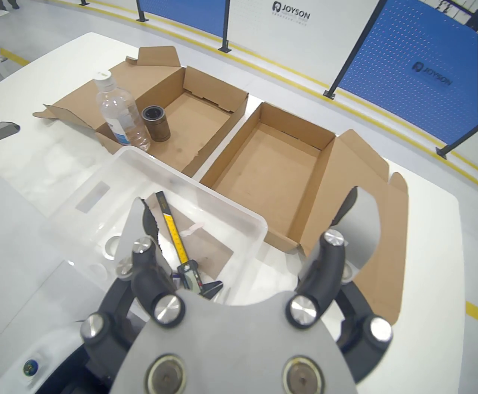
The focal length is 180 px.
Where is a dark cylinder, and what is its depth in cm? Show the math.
Pixel: (153, 115)
Edges: (149, 106), (164, 140)
Apparent span = √((164 − 149)² + (140 − 106)²) = 37 px
True span ≈ 8.4 cm
Distance from the camera = focal length × true span / apparent span = 180 × 8.4 / 37 = 40.9 cm
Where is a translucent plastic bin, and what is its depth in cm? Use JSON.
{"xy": [85, 227], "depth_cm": 31.5}
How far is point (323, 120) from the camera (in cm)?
187.5
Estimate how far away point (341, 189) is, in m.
0.389
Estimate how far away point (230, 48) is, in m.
2.290
